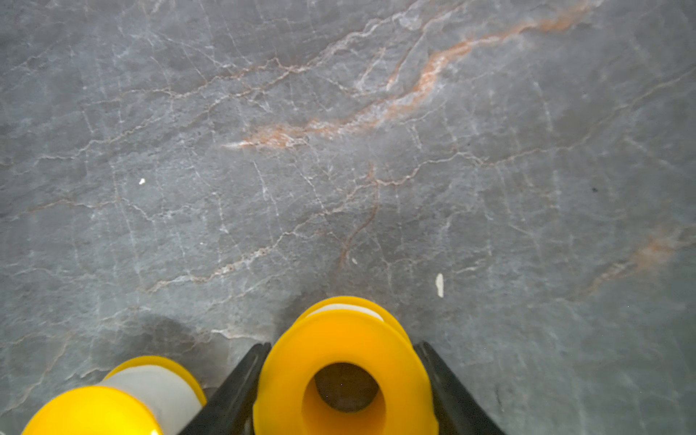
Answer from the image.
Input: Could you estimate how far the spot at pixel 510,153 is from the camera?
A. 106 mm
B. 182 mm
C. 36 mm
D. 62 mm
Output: A
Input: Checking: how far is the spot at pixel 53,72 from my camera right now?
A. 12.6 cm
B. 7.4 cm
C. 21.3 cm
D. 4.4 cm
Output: A
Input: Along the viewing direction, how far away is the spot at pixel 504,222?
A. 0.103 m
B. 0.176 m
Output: A
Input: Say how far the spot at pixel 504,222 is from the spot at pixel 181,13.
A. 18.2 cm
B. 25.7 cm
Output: A
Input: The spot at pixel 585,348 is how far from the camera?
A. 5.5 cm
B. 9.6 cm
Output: B
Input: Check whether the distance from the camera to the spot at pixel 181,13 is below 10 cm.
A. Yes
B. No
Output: B
